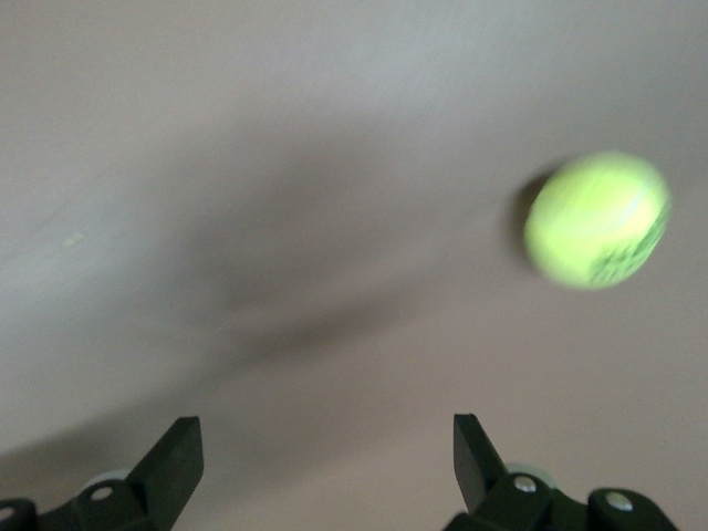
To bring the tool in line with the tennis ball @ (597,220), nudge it right.
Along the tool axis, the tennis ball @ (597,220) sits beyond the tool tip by 7.0 cm.
